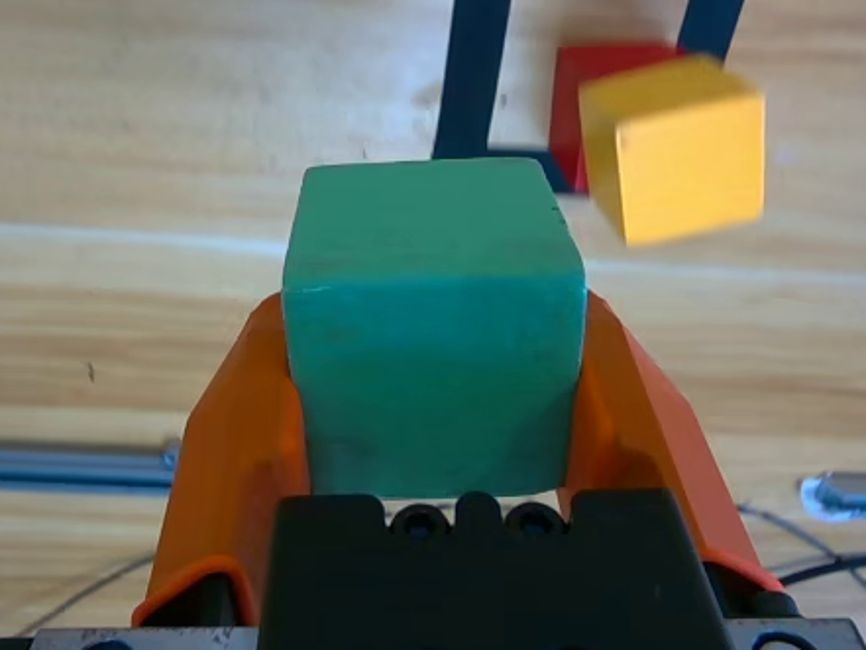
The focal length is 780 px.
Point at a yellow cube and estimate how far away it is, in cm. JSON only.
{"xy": [674, 128], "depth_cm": 20.7}
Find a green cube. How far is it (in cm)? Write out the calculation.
Pixel: (438, 291)
Edges: (287, 327), (584, 327)
Size in pixels = 584 - 287 = 297 px
Real size: about 4.0 cm
Distance from the camera = focal length * real size / size in pixels = 780 * 4.0 / 297 = 10.5 cm
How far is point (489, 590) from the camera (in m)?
0.070
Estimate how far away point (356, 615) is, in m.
0.068
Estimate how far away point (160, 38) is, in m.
0.267
